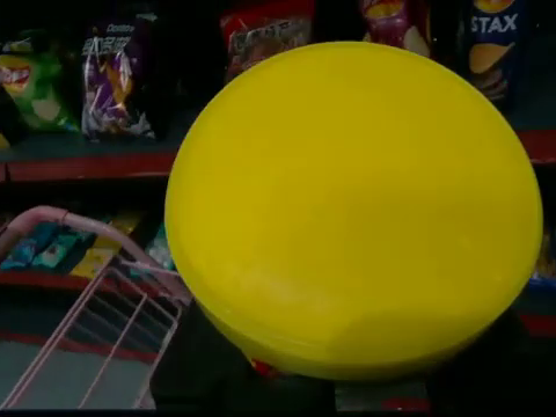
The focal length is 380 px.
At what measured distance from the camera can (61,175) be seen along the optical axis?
0.787 meters

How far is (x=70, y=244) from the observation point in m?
1.191

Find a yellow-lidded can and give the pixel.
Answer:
(355, 209)

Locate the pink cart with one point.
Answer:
(88,302)

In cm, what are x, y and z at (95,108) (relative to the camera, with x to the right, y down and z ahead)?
(-33.5, -18.4, 72.5)

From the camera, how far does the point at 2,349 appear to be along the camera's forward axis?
174.8cm

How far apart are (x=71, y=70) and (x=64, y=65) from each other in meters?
0.014

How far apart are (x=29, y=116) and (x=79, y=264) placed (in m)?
0.456

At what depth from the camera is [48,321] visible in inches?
65.79

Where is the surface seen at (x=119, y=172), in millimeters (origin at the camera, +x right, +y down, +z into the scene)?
(-295, -68, 734)

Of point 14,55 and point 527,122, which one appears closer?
point 527,122

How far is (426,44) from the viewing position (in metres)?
0.592

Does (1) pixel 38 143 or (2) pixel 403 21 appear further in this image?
(1) pixel 38 143

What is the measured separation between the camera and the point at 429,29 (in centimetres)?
60.2

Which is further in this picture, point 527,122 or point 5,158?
point 5,158

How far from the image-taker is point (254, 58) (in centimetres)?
64.6

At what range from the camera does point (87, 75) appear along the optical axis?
2.357ft

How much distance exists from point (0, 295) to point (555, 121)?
7.341ft

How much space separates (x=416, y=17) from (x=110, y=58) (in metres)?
0.530
